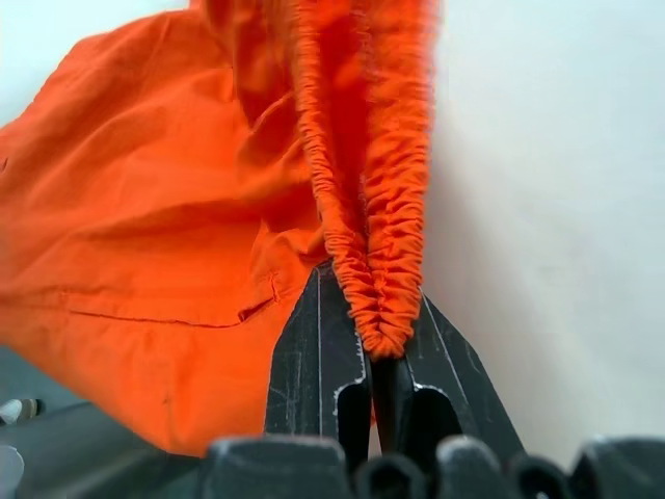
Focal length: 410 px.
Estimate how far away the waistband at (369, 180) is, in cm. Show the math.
Actual size ≈ 2.1 cm
Edge pixels: (311, 180), (427, 180)
Size in the image = 427 - 311 = 116 px
Depth = focal length * actual size / size in the image = 410 * 2.1 / 116 = 7.4 cm
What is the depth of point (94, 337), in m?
0.156
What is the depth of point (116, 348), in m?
0.150
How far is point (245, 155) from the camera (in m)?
0.156
